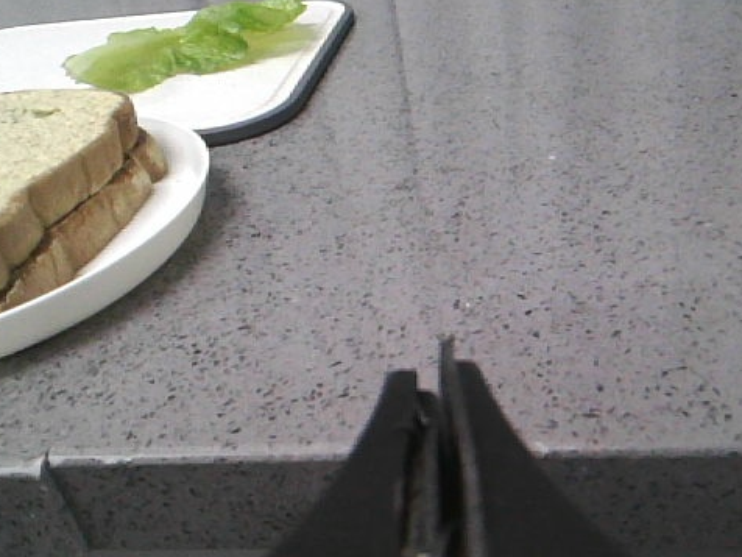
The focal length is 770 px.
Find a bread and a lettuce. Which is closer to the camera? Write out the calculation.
Bread: pixel (17, 156), depth ≈ 30.1 cm
Lettuce: pixel (223, 35), depth ≈ 47.3 cm
Compare the depths: 30.1 < 47.3
Closer: bread
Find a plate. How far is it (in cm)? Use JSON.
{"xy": [142, 245], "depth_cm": 27.1}
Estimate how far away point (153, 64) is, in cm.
46.6
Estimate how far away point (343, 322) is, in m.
0.25
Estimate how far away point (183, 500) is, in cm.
21.1
